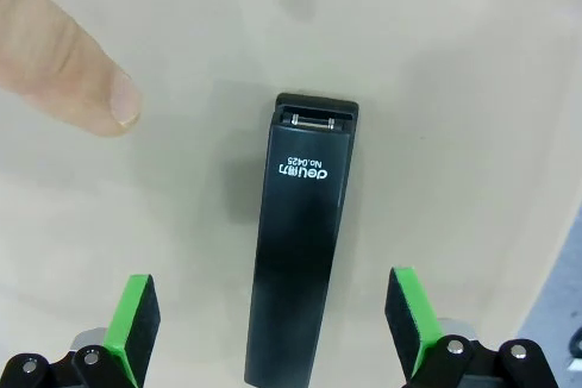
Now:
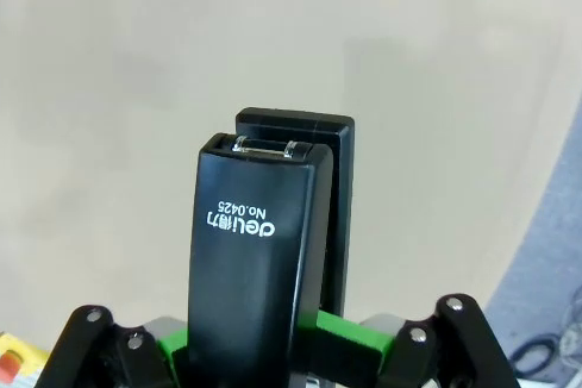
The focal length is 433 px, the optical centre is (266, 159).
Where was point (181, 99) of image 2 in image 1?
[62, 186]
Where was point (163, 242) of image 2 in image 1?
[96, 322]
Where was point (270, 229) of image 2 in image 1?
moved
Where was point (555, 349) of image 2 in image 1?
out of view
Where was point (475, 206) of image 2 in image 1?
[451, 288]
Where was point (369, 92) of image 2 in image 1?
hidden
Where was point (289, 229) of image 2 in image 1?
moved
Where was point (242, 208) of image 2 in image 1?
moved
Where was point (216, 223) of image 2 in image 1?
moved
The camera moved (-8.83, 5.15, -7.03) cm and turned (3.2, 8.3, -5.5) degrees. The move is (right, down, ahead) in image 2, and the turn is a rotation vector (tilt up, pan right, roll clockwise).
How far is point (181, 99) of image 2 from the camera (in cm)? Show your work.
Match in image 1: (62, 186)
Lens distortion: too large to triangulate
Depth by eye ≈ 26.7 cm
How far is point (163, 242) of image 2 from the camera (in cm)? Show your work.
Match in image 1: (96, 322)
Lens distortion: too large to triangulate
Depth by eye ≈ 31.0 cm
